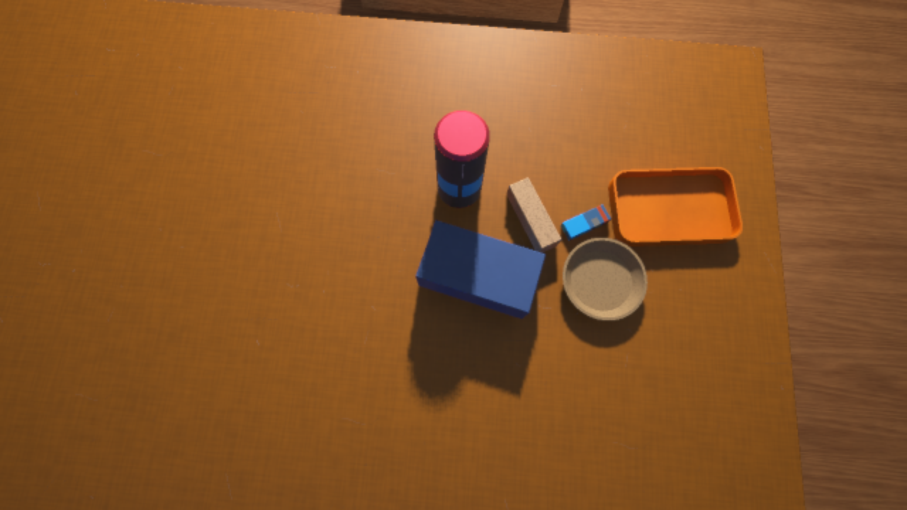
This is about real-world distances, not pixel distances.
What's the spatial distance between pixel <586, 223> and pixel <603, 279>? About 0.068 meters.
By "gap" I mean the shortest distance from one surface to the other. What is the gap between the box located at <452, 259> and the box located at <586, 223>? About 0.048 meters.
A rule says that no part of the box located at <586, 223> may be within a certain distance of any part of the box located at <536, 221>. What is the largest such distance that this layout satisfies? About 0.016 meters.
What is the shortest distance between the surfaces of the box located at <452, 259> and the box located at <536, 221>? About 0.012 meters.
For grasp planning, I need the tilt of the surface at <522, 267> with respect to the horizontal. About 0°.
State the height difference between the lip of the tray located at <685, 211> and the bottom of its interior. About 0.017 meters.
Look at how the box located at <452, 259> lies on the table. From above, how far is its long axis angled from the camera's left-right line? About 18°.
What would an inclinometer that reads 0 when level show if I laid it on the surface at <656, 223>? About 0°.
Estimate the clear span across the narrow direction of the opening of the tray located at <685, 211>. About 0.084 meters.
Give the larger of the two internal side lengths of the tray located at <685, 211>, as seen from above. About 0.137 meters.
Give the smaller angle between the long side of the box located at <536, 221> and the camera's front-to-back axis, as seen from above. About 26°.
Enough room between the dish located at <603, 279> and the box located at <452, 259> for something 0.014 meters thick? Yes.
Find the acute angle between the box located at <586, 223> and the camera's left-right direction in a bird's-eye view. About 25°.
